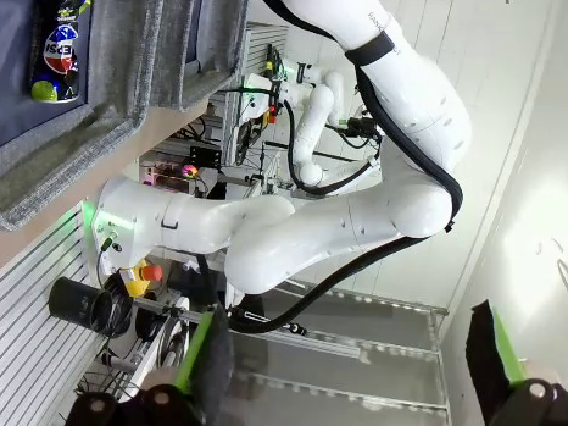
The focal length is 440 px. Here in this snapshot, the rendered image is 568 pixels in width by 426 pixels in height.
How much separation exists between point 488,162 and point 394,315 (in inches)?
71.15

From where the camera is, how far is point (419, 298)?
429.1cm

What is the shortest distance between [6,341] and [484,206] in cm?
380.8

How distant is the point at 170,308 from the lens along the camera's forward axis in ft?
3.827

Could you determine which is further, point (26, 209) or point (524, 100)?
point (524, 100)

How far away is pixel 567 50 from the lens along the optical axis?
2.558 m

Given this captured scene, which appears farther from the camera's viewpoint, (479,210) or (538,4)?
(479,210)

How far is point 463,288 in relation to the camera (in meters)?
4.040

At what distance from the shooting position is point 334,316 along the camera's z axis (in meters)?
4.197

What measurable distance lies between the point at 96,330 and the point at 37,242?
0.212 meters

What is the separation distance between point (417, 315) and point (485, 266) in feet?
3.345

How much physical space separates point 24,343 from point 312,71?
243.9 cm

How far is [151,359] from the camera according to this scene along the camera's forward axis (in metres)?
1.026

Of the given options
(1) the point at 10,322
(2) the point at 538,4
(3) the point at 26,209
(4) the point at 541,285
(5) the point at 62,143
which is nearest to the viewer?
(3) the point at 26,209

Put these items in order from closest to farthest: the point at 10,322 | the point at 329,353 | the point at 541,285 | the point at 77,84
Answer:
the point at 77,84 < the point at 10,322 < the point at 541,285 < the point at 329,353

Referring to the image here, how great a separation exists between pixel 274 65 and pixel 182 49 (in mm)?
1784

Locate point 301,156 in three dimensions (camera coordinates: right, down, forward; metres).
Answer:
(0.076, -0.244, 1.917)

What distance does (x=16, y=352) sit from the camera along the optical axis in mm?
631

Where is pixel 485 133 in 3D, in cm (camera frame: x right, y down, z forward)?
(166.7, -65.9, 336.6)

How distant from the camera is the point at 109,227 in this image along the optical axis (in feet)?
2.759

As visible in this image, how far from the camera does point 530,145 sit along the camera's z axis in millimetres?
3083

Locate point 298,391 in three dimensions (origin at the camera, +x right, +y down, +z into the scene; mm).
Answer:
(91, 1405, 3305)
